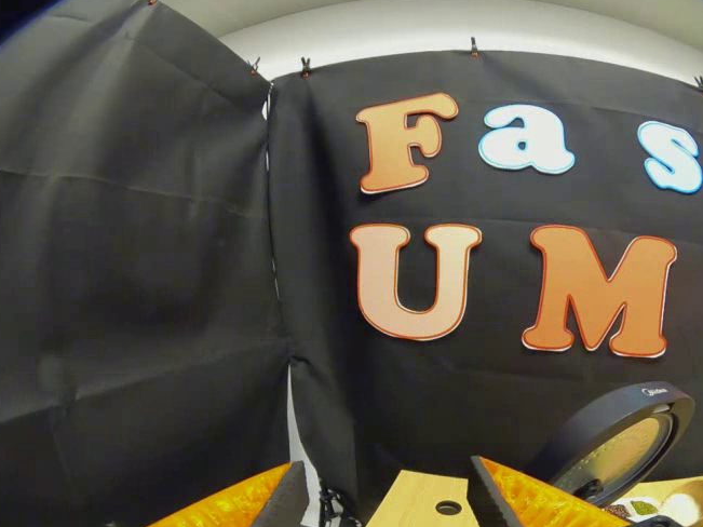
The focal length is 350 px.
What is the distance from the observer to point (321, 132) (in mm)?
1006

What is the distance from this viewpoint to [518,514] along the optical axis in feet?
0.248

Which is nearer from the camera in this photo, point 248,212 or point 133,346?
point 133,346

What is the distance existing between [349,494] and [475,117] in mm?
1354

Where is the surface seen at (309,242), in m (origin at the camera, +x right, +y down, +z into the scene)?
(-0.120, -0.070, 0.973)

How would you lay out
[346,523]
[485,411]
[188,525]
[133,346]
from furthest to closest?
[346,523] > [485,411] > [133,346] > [188,525]

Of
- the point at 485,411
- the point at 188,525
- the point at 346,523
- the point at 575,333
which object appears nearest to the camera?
the point at 188,525

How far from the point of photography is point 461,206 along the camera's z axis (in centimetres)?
77.9

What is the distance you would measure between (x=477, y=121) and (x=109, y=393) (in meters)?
1.030

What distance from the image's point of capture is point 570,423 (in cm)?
22.1

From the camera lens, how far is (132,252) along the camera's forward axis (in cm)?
55.3

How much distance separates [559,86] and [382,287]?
0.800m

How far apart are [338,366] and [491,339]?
1.504ft

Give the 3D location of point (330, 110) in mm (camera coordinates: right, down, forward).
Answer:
(-74, -548, 988)

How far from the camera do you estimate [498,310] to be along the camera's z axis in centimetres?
71.6

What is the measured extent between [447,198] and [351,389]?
670 mm

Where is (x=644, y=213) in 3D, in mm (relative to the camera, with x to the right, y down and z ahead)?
(656, -170, 576)

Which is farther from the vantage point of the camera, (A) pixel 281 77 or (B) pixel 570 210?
(A) pixel 281 77

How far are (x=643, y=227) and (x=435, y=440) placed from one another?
80.9 cm

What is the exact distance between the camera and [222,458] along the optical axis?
0.628 m

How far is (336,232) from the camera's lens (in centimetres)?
96.5

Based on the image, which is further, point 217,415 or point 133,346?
point 217,415

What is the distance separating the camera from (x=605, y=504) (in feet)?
0.828
